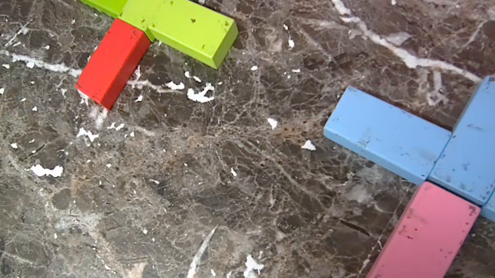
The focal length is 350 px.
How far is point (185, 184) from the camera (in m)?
0.244
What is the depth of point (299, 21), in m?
0.243
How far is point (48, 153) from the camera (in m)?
0.285
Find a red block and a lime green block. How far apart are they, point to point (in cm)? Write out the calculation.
Red block: at (113, 63), depth ≈ 26.5 cm
Lime green block: at (197, 30), depth ≈ 24.8 cm
Difference across the image ≈ 6.6 cm
Depth difference = 26.5 - 24.8 = 1.7 cm
Straight-line distance = √(difference across the image² + depth difference²) = √(6.6² + 1.7²) = 6.8 cm
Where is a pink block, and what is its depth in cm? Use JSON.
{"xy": [418, 253], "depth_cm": 18.2}
